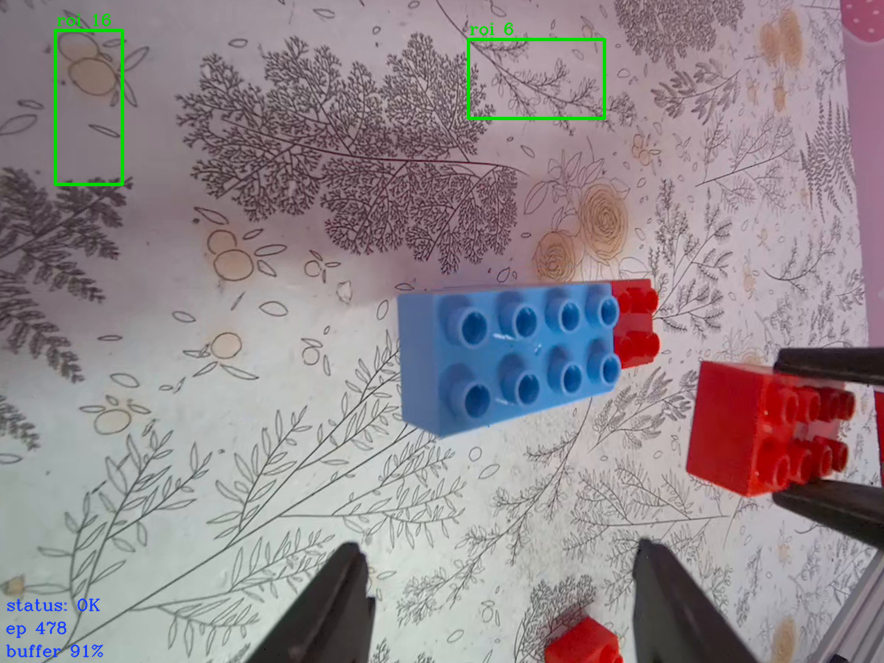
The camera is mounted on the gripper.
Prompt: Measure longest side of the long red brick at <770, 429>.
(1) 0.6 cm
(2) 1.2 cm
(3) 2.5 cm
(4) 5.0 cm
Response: 4

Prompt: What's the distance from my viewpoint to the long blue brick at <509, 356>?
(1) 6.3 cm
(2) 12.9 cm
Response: 2

